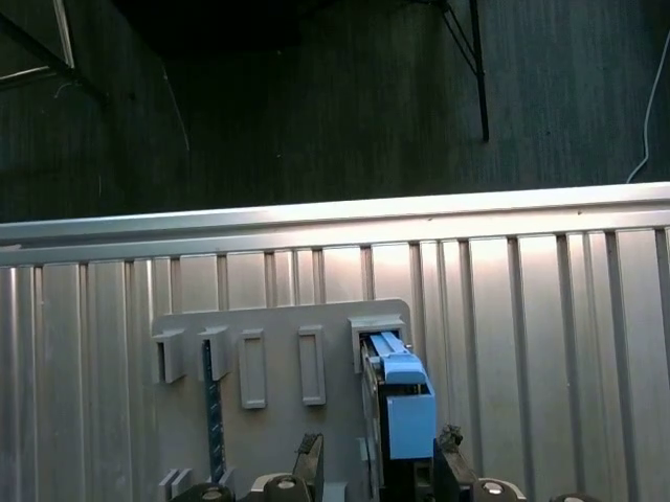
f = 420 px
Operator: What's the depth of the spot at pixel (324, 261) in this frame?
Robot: 33.1 centimetres
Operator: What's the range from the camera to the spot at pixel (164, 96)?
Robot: 112.8 centimetres
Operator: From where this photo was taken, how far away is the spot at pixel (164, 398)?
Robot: 32.6 centimetres
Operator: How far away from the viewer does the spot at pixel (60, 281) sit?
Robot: 33.0 centimetres
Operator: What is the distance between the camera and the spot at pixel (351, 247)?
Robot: 33.2 centimetres
